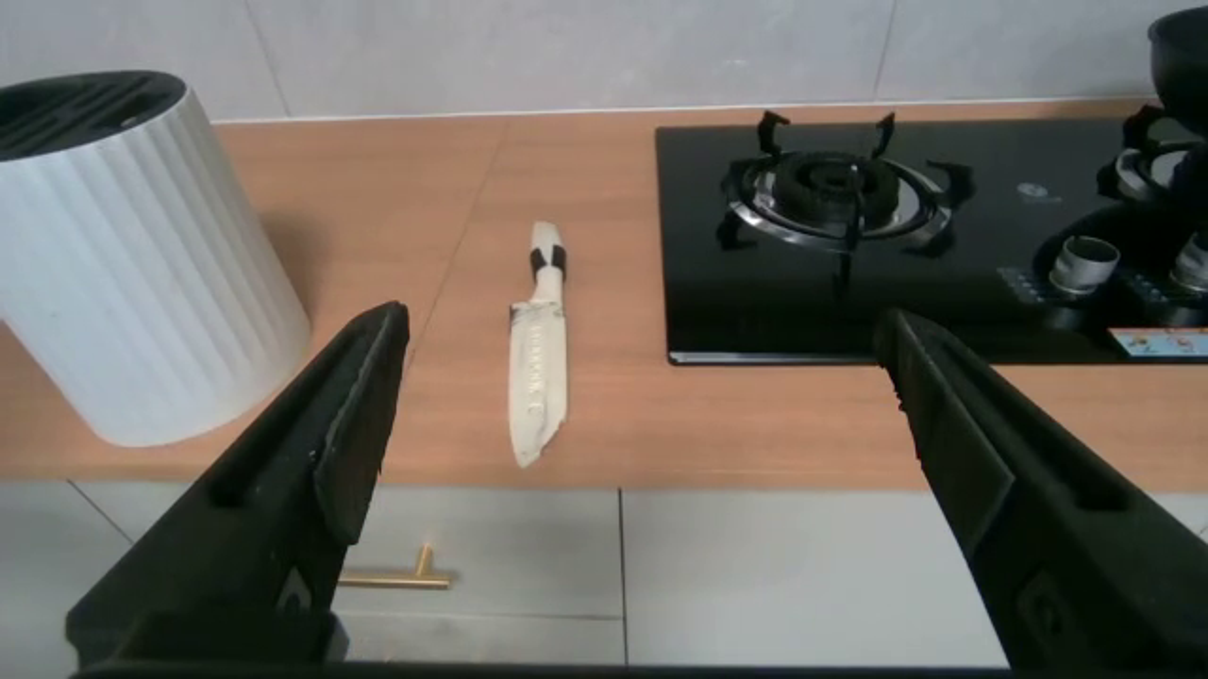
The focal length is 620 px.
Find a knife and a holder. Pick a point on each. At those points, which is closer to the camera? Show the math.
Knife: pixel (538, 349), depth: about 42.1 cm
Holder: pixel (131, 255), depth: about 34.1 cm
Compare the depths: 34.1 < 42.1
Closer: holder
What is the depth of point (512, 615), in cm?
51.5
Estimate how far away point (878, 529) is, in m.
0.381
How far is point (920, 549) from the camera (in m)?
0.401
